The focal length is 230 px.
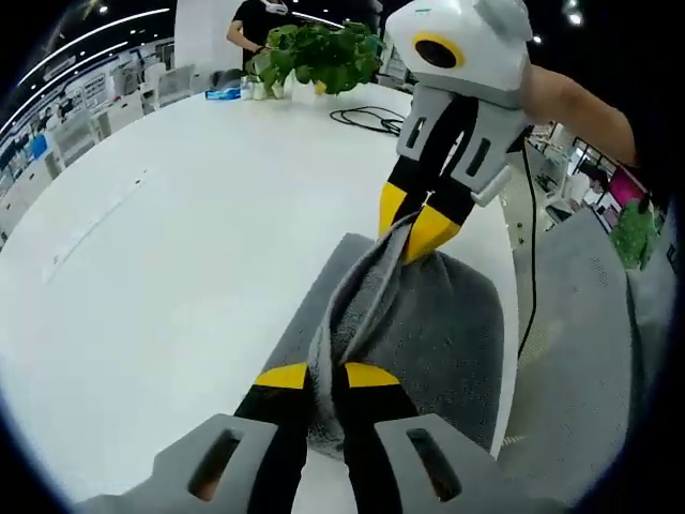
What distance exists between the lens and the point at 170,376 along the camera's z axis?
125mm

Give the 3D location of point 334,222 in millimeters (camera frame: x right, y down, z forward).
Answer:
(0, -43, 253)

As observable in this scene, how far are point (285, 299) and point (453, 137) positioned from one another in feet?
0.61

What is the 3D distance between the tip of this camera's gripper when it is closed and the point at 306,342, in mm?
23

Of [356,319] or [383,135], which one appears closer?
[356,319]

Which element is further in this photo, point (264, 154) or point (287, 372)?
point (264, 154)

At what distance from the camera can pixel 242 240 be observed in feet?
0.71

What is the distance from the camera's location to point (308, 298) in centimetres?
16.7

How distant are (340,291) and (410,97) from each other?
151.2 cm

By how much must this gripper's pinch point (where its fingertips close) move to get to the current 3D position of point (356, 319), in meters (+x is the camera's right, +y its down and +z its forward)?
(0.015, -0.017, 0.002)

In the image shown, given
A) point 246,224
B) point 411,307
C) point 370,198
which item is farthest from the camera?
point 370,198

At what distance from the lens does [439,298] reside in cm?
16.3

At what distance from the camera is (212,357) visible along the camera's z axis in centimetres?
14.4

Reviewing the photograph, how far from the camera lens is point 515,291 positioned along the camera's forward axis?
240 mm

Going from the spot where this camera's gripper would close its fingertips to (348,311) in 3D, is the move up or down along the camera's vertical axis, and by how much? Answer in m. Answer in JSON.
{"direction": "up", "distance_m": 0.021}

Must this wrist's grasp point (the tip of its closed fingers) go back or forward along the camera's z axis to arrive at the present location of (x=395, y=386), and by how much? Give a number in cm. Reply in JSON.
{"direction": "back", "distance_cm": 4.4}

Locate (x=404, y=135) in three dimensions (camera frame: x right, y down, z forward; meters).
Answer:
(0.050, -0.089, 0.139)

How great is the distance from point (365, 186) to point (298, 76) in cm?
40.6

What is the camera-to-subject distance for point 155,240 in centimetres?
19.7

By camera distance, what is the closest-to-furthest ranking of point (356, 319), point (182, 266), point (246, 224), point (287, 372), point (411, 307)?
point (287, 372) → point (356, 319) → point (411, 307) → point (182, 266) → point (246, 224)

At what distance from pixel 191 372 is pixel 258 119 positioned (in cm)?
52.7

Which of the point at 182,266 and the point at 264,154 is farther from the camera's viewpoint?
the point at 264,154

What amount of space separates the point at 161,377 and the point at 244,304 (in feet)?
0.33

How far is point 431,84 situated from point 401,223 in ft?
0.34

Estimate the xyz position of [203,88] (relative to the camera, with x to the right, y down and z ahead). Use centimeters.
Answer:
(-154.4, -203.2, 175.0)

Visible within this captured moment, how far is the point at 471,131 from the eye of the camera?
108mm

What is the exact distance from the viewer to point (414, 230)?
13.7 cm
